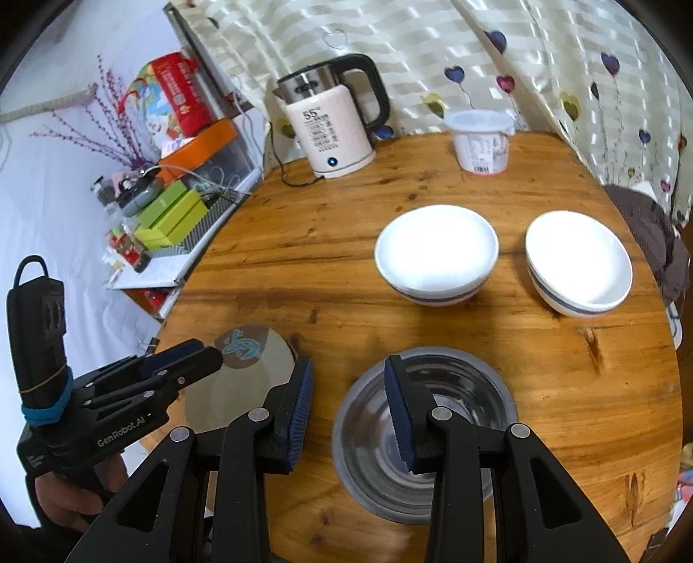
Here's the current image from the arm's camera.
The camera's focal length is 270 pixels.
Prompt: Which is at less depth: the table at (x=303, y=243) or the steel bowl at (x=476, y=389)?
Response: Comparing the table at (x=303, y=243) and the steel bowl at (x=476, y=389), the smaller distance from the camera belongs to the steel bowl.

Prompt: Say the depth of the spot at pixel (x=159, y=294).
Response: Along the camera's viewing axis, the spot at pixel (x=159, y=294) is 95.6 centimetres out.

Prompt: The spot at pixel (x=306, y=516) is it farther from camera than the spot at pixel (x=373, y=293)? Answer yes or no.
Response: No

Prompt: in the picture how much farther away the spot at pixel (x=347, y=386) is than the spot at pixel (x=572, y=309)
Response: The front-to-back separation from the spot at pixel (x=572, y=309) back to the spot at pixel (x=347, y=386) is 8.8 centimetres.

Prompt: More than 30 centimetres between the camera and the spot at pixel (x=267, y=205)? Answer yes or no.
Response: Yes

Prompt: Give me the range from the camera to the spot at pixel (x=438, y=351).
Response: From the viewpoint of this photo, the spot at pixel (x=438, y=351) is 18.5 centimetres away.

